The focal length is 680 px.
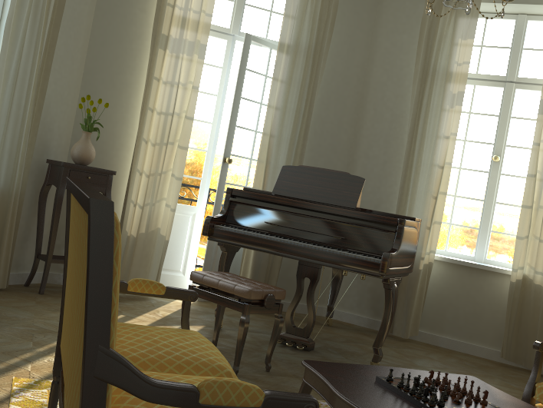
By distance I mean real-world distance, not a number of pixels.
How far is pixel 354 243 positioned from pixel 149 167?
2.24 meters

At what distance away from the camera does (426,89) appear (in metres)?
6.70

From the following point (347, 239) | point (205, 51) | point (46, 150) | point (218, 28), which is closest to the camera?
point (347, 239)

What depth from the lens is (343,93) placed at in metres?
7.08

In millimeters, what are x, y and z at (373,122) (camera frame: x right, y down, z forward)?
(1070, -850, 7068)

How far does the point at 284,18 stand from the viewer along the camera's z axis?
665 cm

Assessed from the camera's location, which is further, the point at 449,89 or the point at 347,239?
the point at 449,89

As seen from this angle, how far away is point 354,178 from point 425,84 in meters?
1.97

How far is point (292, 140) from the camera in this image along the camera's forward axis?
6776mm

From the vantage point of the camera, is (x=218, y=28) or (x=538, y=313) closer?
(x=538, y=313)

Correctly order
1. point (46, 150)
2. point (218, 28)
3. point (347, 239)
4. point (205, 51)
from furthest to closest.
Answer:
point (218, 28)
point (205, 51)
point (46, 150)
point (347, 239)

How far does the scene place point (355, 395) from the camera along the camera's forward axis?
8.24ft

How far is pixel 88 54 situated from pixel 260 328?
9.65 ft

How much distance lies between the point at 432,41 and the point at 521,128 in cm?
124

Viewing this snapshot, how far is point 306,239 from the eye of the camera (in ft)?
17.0

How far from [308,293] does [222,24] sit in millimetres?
3072

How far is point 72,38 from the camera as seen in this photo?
6.06m

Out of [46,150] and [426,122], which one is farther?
[426,122]

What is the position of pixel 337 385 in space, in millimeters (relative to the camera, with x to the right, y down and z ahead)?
(253, 689, 2606)

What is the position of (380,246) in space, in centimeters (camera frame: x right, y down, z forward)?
(79, 31, 494)

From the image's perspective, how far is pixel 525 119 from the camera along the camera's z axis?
22.0 ft

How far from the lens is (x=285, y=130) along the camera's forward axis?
6736 millimetres

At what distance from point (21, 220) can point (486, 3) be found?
4.84 meters
